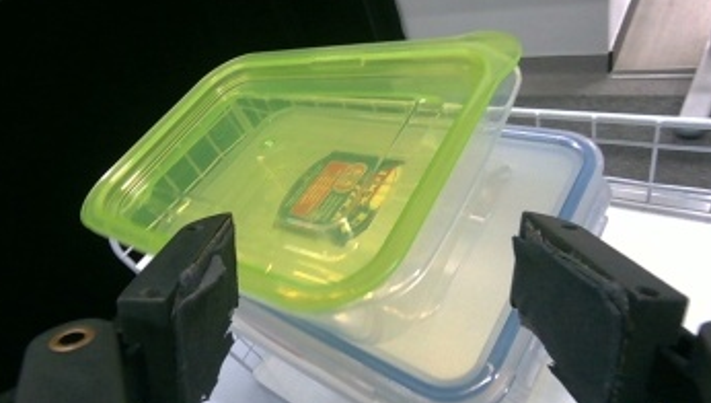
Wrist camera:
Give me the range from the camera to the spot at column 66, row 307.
1117 mm.
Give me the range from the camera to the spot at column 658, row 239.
212 mm.
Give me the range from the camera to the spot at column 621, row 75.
1549 mm.
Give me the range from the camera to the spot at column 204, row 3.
1263 mm.
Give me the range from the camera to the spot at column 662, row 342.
68 mm.
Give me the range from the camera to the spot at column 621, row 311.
69 mm.
